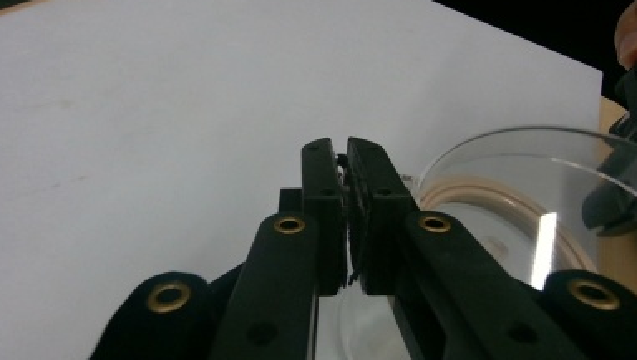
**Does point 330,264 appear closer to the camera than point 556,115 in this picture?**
yes

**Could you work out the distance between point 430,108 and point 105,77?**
about 27.9 cm

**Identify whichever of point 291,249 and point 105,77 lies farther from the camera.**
point 105,77

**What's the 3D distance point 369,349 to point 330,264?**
about 13.2 cm

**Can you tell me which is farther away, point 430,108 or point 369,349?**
point 430,108

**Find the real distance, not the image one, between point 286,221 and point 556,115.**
about 39.8 cm

